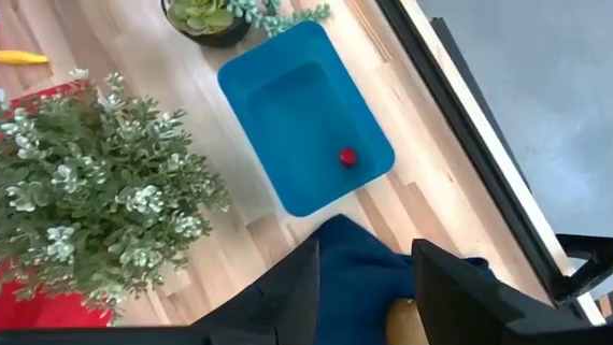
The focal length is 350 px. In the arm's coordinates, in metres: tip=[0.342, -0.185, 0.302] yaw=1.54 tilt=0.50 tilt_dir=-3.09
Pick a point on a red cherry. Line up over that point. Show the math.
Red cherry: pixel (347, 154)
Going straight down, the gripper lands at: (357, 246)
Gap right in the picture: about -0.011 m
Gap up in the picture: about 0.106 m
Picture right, in the arm's axes = (cos(yaw), sin(yaw)) = (cos(1.54), sin(1.54)) = (0.031, 1.000)
Picture up, in the arm's axes = (-sin(yaw), cos(yaw)) = (-1.000, 0.031)
Move = gap right * picture right + gap up * picture up = -0.011 * (0.031, 1.000) + 0.106 * (-1.000, 0.031) = (-0.106, -0.008) m
New position = tip + move = (0.342, -0.185) + (-0.106, -0.008) = (0.236, -0.193) m
Length of the move = sqrt((-0.106)^2 + (-0.008)^2) = 0.106 m
Already lined up (within 0.02 m)? 0.106 >= 0.02, so no
